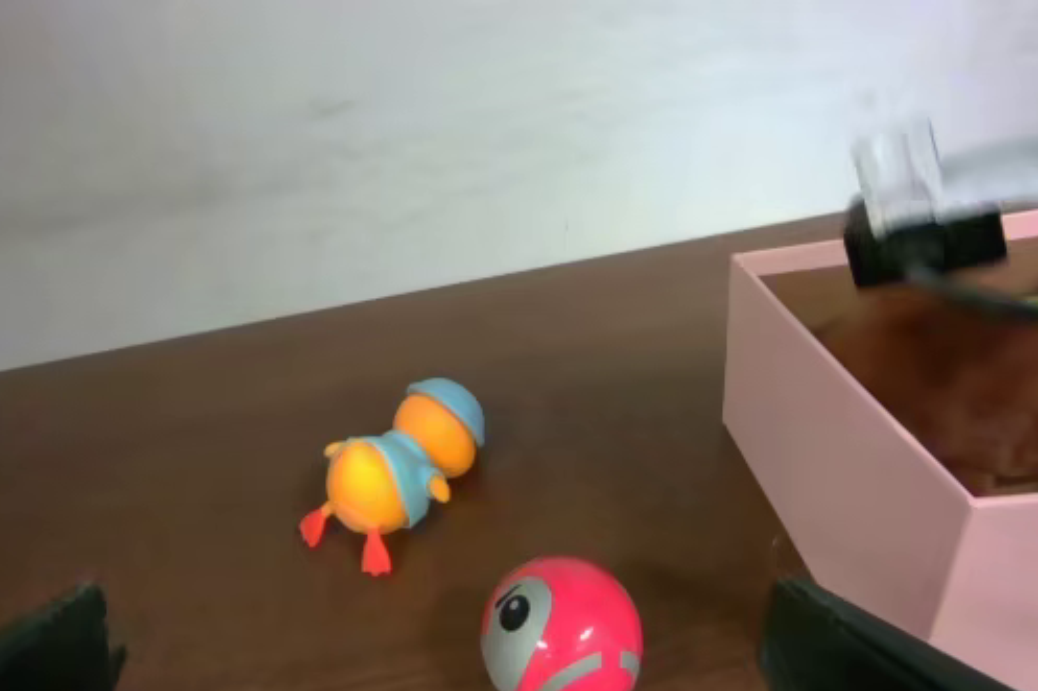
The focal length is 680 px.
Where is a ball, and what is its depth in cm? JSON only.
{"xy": [560, 633], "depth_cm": 22.5}
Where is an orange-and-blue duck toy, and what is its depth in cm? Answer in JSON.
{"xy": [389, 470], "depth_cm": 33.5}
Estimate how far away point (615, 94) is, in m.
0.56
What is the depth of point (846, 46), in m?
0.55
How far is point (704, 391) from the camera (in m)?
0.42
